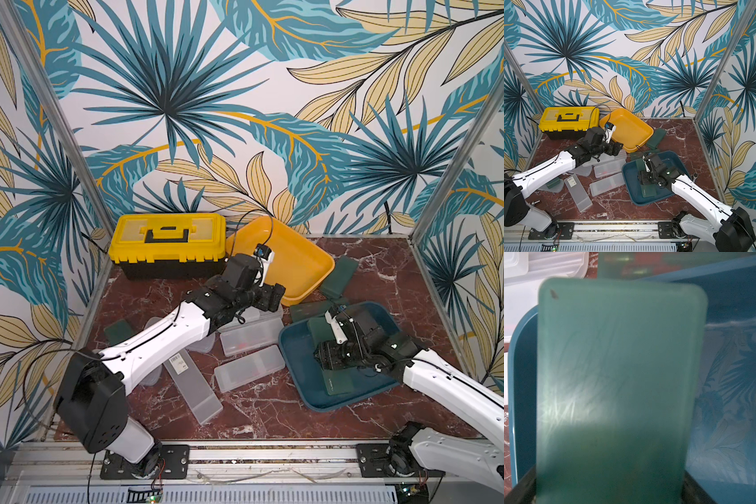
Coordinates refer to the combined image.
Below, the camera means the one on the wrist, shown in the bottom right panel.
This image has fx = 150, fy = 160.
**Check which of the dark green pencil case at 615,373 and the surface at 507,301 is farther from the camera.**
surface at 507,301

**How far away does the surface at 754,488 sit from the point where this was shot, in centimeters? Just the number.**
18.9

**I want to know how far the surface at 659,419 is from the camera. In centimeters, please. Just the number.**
6.8

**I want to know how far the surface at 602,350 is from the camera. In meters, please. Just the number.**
0.062

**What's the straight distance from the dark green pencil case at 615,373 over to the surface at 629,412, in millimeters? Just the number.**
17

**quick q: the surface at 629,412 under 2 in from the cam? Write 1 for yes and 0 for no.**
0

